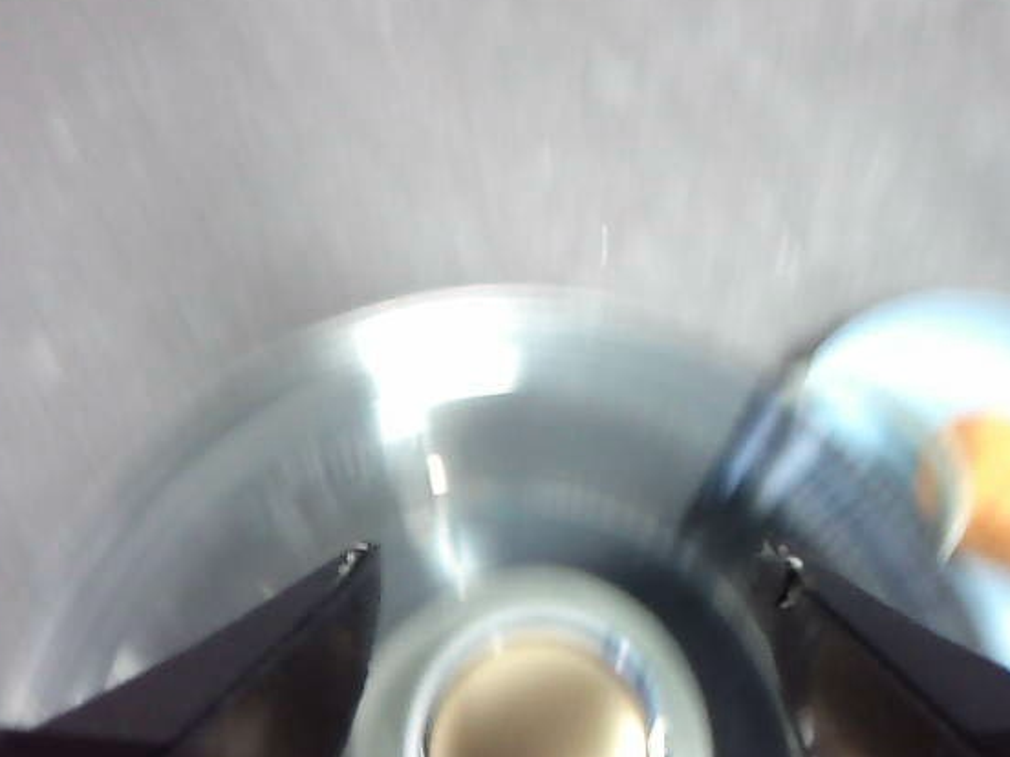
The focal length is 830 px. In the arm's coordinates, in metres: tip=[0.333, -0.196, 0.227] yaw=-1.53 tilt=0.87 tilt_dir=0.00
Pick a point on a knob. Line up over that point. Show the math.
Knob: at (529, 746)
Going straight down, the gripper lands at: (562, 615)
Gap right in the image: about -0.005 m
Gap up in the image: about -0.024 m
Image right, in the arm's axes = (cos(yaw), sin(yaw)) = (cos(-1.53), sin(-1.53)) = (0.041, -0.999)
Image up, in the arm's axes = (-sin(yaw), cos(yaw)) = (0.999, 0.041)
Move = gap right * image right + gap up * image up = -0.005 * (0.041, -0.999) + (-0.024) * (0.999, 0.041) = (-0.024, 0.004) m
Target = tip + move = (0.333, -0.196) + (-0.024, 0.004) = (0.309, -0.192) m
Length of the move = sqrt((-0.024)^2 + 0.004^2) = 0.024 m
Already lined up (within 0.02 m)? 0.024 >= 0.02, so no
